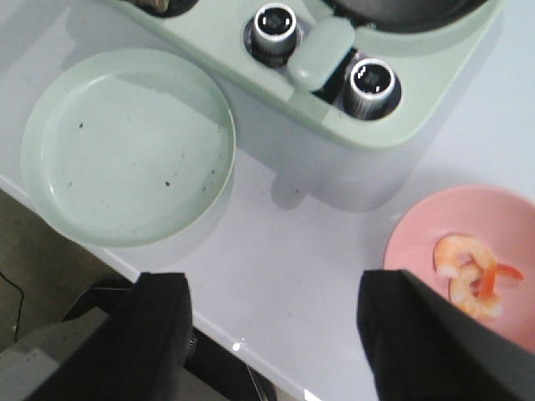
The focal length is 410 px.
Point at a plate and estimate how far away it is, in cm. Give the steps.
Pixel: (129, 149)
Endpoints: (21, 169), (233, 126)
Size in pixels = sqrt((233 - 21)**2 + (169 - 126)**2) = 216 px
True size ~ 18.5 cm
Distance from the camera = focal length * true size / size in pixels = 410 * 18.5 / 216 = 35.1 cm
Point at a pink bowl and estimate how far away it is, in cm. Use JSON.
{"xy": [489, 213], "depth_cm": 31.4}
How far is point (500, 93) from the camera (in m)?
0.374
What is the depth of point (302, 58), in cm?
27.9
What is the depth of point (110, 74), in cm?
38.4
